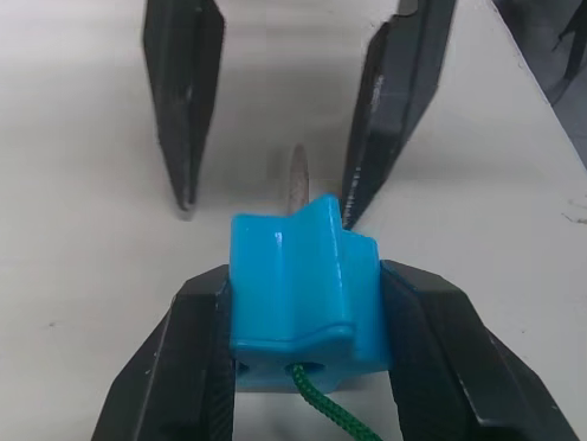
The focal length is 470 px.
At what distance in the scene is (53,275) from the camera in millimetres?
106

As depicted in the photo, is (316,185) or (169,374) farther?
(316,185)

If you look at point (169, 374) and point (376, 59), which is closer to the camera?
point (169, 374)

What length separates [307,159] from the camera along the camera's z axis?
131 mm

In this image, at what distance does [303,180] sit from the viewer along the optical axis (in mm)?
126

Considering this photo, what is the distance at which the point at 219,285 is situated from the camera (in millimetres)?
83

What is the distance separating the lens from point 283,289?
3.45 inches

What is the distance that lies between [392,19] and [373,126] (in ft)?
0.077

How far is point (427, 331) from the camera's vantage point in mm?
70

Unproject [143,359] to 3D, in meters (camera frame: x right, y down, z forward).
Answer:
(-0.022, 0.020, 0.066)

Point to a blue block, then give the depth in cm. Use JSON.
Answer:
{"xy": [301, 292], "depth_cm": 8.6}

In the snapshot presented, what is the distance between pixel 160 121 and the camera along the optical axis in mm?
107

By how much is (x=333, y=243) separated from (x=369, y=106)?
3.7 cm

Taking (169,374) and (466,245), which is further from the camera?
(466,245)

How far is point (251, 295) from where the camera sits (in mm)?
87

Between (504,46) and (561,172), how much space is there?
0.056 m

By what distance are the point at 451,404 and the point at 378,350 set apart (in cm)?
2.2

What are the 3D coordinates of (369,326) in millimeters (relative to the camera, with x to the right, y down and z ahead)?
(14, 20, 86)
